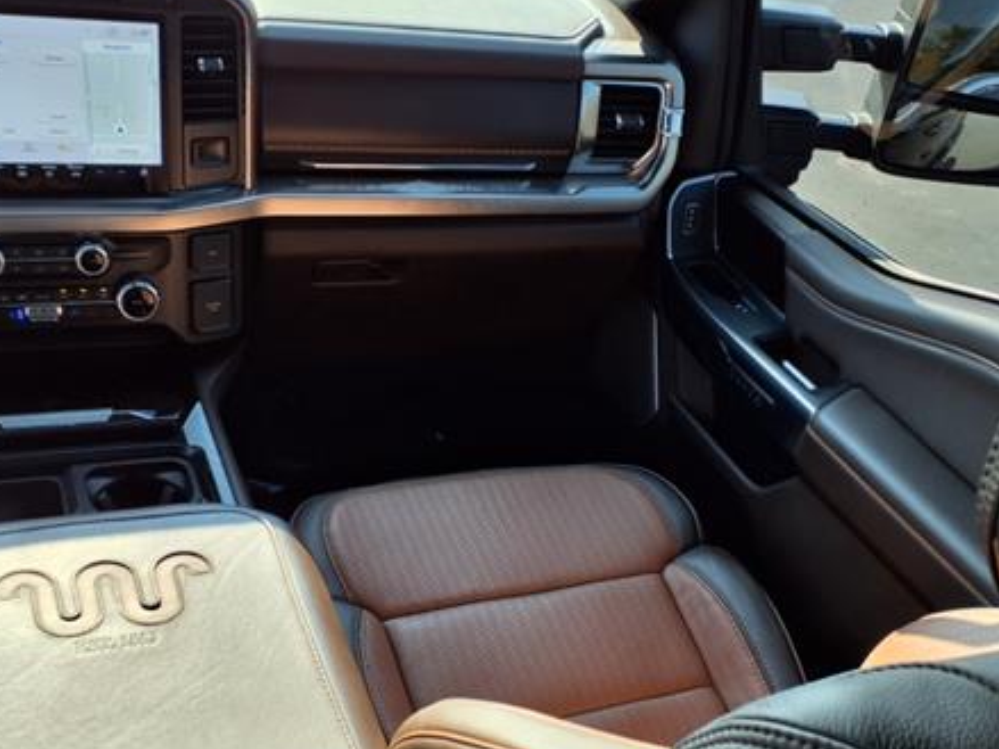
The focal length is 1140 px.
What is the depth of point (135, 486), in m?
1.188
